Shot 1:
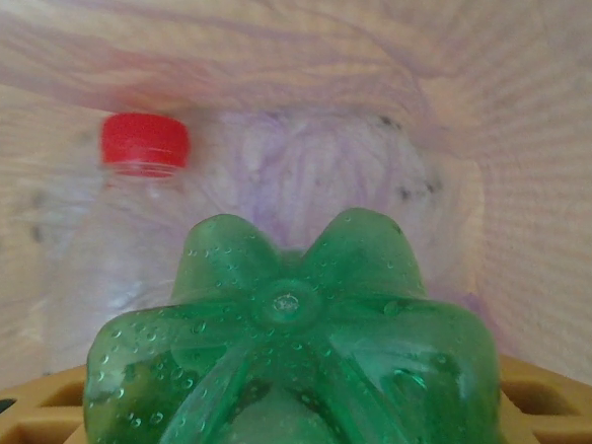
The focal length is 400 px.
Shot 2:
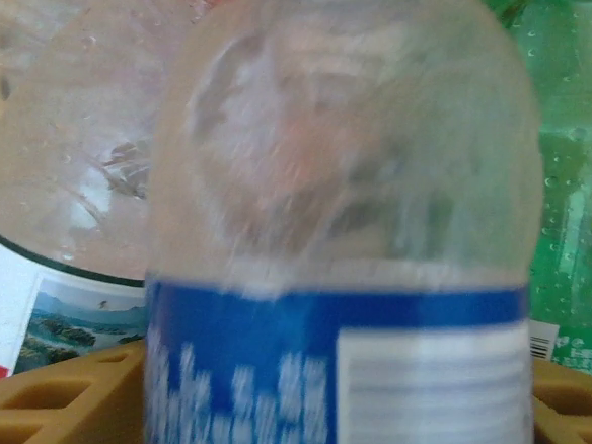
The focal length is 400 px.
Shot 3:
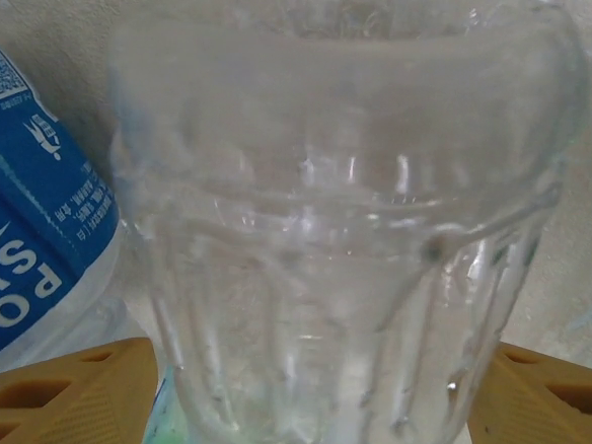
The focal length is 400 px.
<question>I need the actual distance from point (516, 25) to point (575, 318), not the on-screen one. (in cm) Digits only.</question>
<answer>8.8</answer>
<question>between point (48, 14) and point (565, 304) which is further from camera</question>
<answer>point (565, 304)</answer>
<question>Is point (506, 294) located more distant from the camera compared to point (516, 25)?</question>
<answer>yes</answer>
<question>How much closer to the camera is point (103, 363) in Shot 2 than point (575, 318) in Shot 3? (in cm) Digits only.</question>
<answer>3.8</answer>
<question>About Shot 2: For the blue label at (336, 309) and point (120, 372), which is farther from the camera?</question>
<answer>point (120, 372)</answer>
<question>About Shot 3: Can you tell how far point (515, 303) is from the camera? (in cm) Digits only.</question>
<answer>11.7</answer>
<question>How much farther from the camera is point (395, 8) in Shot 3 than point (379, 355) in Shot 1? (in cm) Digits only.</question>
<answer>2.2</answer>
